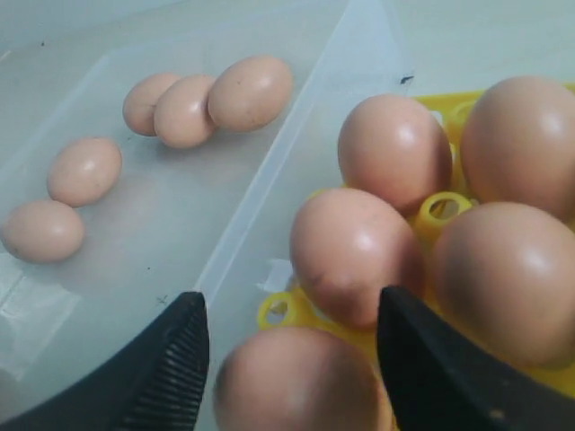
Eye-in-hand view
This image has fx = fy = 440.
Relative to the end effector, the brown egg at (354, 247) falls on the right.
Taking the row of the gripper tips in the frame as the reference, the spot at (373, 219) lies above it.
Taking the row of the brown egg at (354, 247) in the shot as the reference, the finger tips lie below it.
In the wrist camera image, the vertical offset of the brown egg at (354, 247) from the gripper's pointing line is 17mm up.
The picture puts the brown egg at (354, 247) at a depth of 126mm.
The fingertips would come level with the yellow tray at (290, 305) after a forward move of 29mm.
